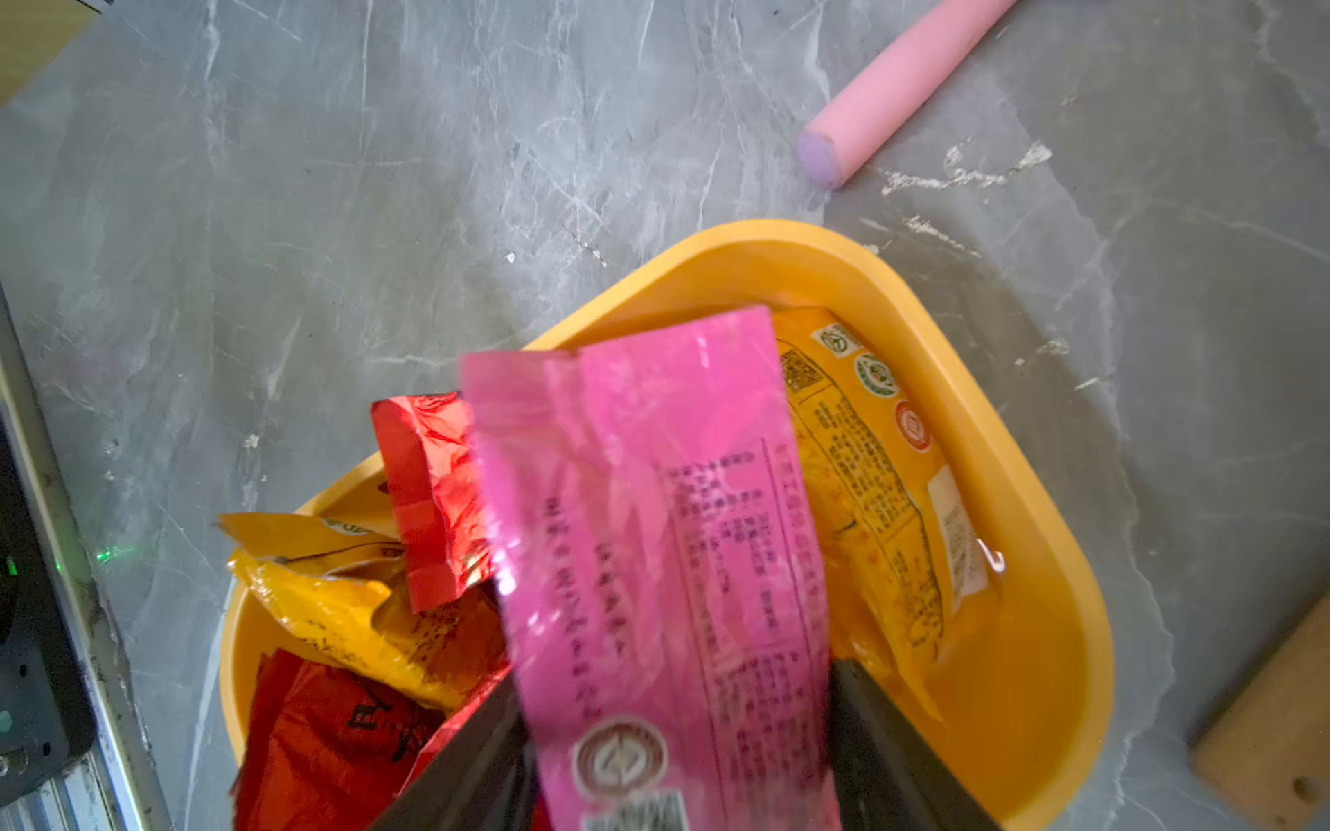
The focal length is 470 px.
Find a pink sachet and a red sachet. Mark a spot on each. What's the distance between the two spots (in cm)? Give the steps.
Pink sachet: at (653, 538), depth ≈ 7.6 cm
Red sachet: at (422, 425), depth ≈ 12.3 cm
Difference across the image ≈ 6.5 cm
Depth difference = 12.3 - 7.6 = 4.7 cm
Straight-line distance = √(difference across the image² + depth difference²) = √(6.5² + 4.7²) = 8.0 cm
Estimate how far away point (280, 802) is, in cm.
12.3
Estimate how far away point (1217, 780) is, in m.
0.141
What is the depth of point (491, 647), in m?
0.147
